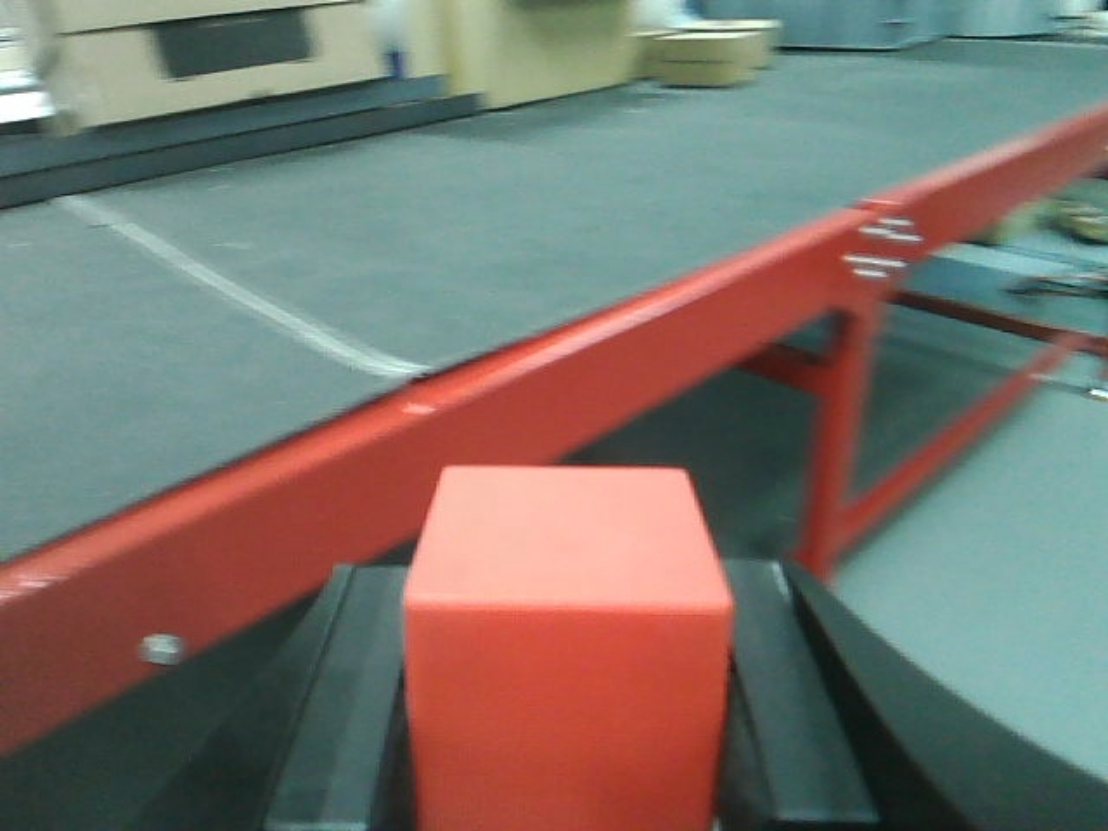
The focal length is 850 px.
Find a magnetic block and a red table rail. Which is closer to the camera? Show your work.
Magnetic block: pixel (570, 650), depth: about 8.7 cm
Red table rail: pixel (520, 407), depth: about 66.3 cm
Comparison: 8.7 < 66.3
Answer: magnetic block
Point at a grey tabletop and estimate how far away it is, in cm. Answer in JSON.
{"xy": [520, 193], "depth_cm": 110.5}
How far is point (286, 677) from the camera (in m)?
0.091
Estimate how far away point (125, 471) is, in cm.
54.6
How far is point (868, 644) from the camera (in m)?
0.090
